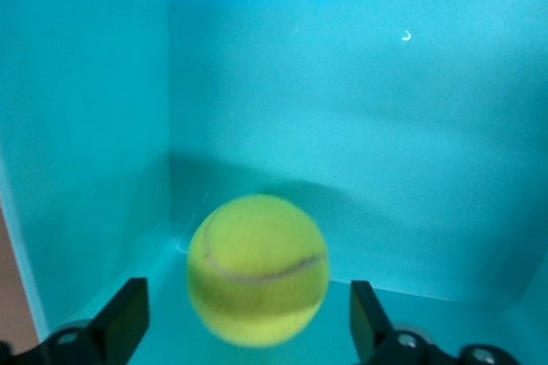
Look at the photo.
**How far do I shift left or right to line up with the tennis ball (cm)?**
right by 0.3 cm

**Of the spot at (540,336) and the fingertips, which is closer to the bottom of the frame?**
the spot at (540,336)

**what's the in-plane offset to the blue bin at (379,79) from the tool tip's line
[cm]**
right by 6.0 cm and up by 9.5 cm

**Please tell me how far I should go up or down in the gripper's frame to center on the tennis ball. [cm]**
up by 1.2 cm

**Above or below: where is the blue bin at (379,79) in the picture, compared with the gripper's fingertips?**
above

